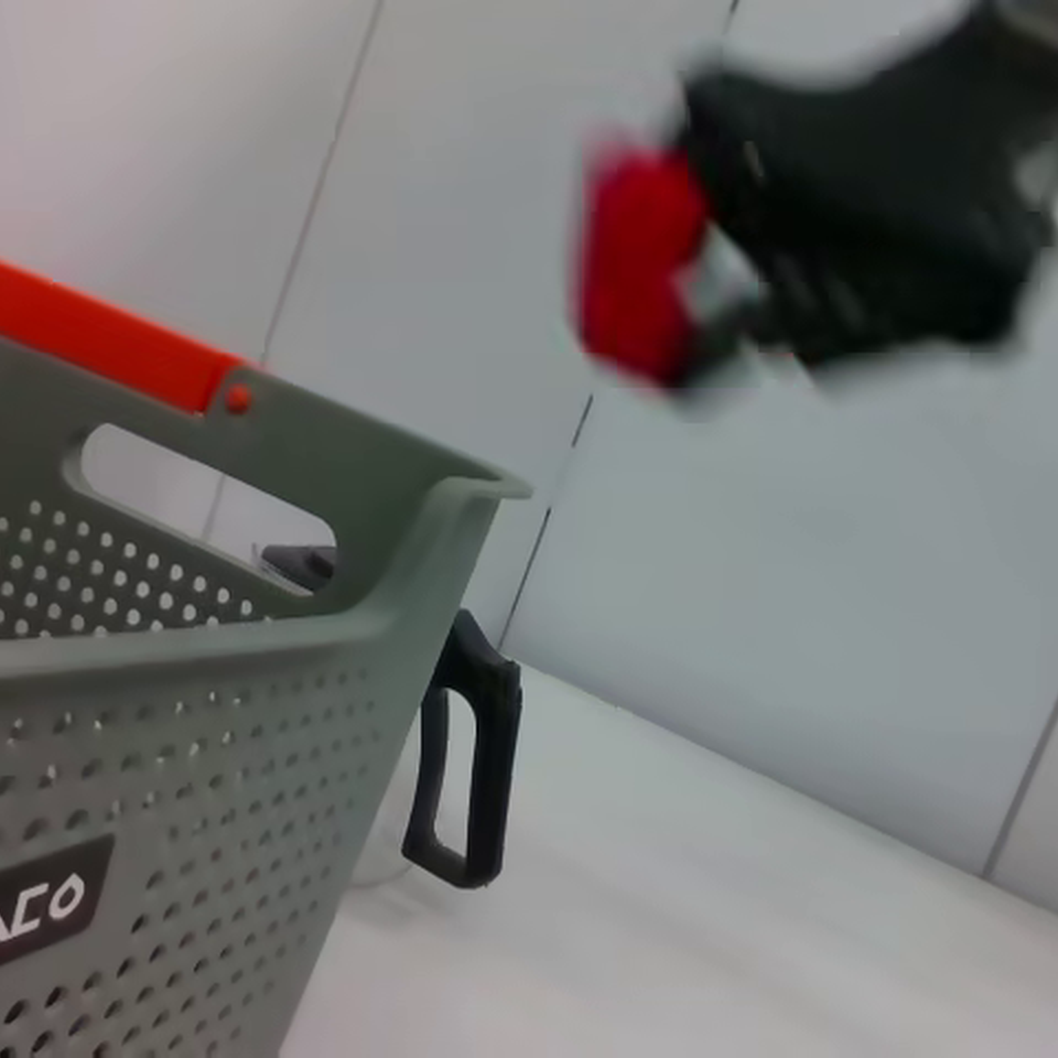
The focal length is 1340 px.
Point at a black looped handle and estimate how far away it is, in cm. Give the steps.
Pixel: (472, 671)
Opposite edges: (449, 882), (481, 631)
Span in the image = √((481 - 449)² + (882 - 631)²) = 253 px
Physical span ≈ 9.9 cm
Distance = focal length · physical span / span in the image = 1340 · 9.9 / 253 = 52.4 cm
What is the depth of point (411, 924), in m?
0.523
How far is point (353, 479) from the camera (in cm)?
41.9
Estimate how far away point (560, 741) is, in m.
0.827
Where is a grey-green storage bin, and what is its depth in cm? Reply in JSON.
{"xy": [159, 732], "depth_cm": 26.3}
